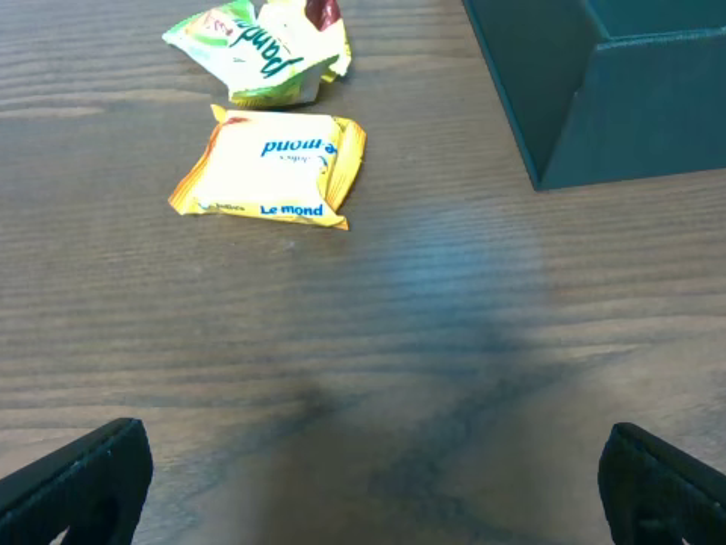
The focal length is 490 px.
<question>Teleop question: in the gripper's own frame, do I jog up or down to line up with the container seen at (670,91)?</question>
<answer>up</answer>
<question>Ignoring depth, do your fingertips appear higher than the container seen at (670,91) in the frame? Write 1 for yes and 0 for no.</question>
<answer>0</answer>
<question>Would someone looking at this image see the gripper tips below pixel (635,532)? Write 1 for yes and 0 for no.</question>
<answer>0</answer>
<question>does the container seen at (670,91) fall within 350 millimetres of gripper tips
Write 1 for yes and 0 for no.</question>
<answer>1</answer>
